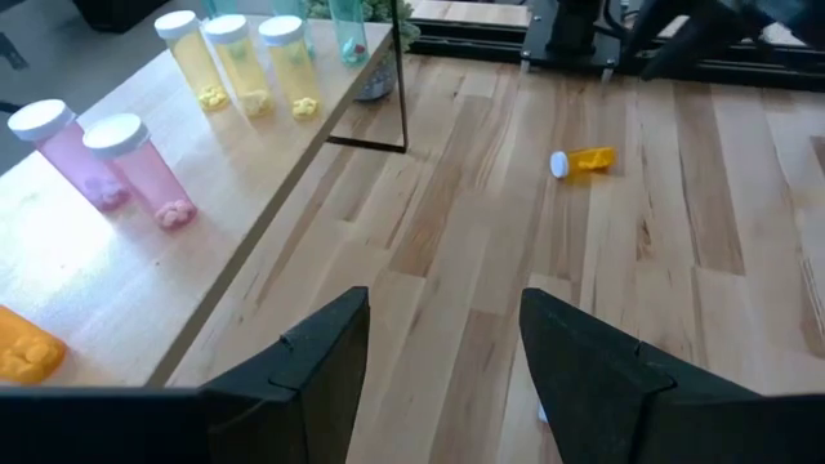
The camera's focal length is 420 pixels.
Q: With 30cm more along my pointing direction, would I still be short of the orange bottle at (585, 160)?
[A] Yes
[B] No
A: A
Q: Sideways, where's the white cap at (116, 135) compared to the fingertips?
[A] right: 15.0cm
[B] left: 15.0cm
A: B
Q: Right or left: which way to slide the gripper toward the orange bottle at (585, 160)?
[A] right
[B] left
A: A
Q: Tell me the along-axis distance from the gripper's tips to the white cap at (116, 135).
[A] 18.0cm
[B] 10.0cm
[C] 5.5cm
[D] 32.6cm
A: B
